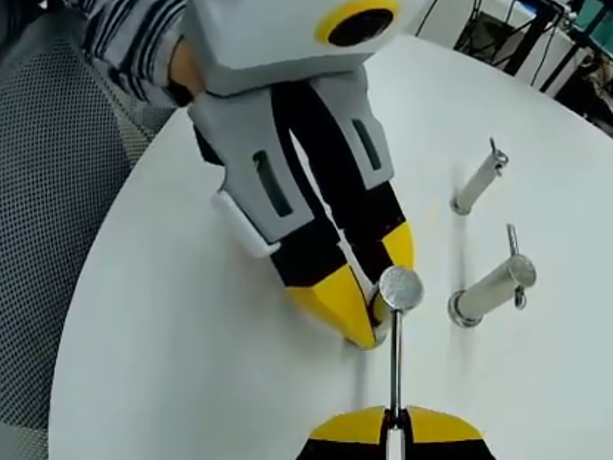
[INFO] camera-nearest of the surface at (296,204) and the surface at (476,139): the surface at (296,204)
[INFO] farthest of the surface at (593,388) and the surface at (569,294): the surface at (569,294)
[INFO] distance from camera to the surface at (550,440): 12.7 centimetres
[INFO] depth at the surface at (593,333): 17.2 centimetres
[INFO] camera range to the surface at (366,367): 15.9 centimetres
